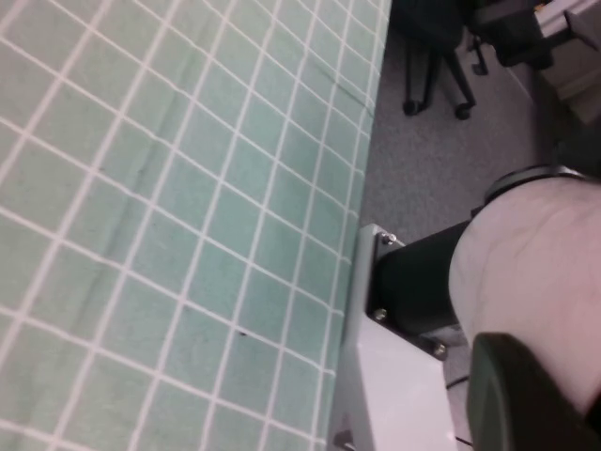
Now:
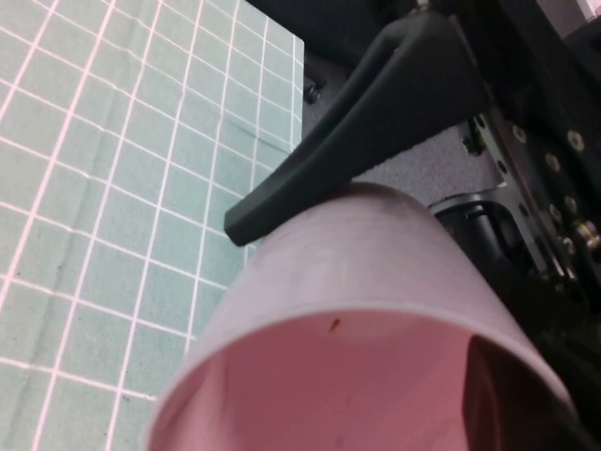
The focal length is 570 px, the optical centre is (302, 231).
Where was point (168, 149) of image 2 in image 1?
[251, 77]
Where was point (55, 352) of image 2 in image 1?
[128, 251]
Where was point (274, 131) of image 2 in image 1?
[353, 80]
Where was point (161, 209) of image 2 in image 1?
[238, 135]
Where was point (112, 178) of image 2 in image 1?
[197, 94]
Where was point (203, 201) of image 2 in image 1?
[278, 135]
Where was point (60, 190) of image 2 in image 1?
[148, 96]
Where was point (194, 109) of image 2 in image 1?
[281, 42]
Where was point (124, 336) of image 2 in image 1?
[191, 250]
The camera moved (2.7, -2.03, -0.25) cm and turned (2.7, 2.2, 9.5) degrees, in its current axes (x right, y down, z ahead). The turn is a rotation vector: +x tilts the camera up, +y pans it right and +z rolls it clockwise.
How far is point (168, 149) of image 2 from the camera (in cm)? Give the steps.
In image 1: (251, 77)
Lens distortion: small
With the camera's turn undone = (251, 77) rotated by (-2.7, -2.2, -9.5) degrees = (207, 117)
Shift in x = 207 - 168 = 39 px
Pixels from centre = 207 - 302 = -95 px
Depth = (focal length × move right - pixels from centre × move ahead) / shift = (570 × 2.7 - (-95) × (-0.25)) / 39 = (1539 - 23.75) / 39 = 1515.25 / 39 = 38.9 cm
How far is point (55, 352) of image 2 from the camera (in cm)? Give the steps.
In image 1: (128, 251)
Lens distortion: small
With the camera's turn undone = (128, 251) rotated by (-2.7, -2.2, -9.5) degrees = (111, 309)
Shift in x = 111 - 55 = 56 px
Pixels from centre = 111 - 302 = -191 px
Depth = (focal length × move right - pixels from centre × move ahead) / shift = (570 × 2.7 - (-191) × (-0.25)) / 56 = (1539 - 47.75) / 56 = 1491.25 / 56 = 26.6 cm
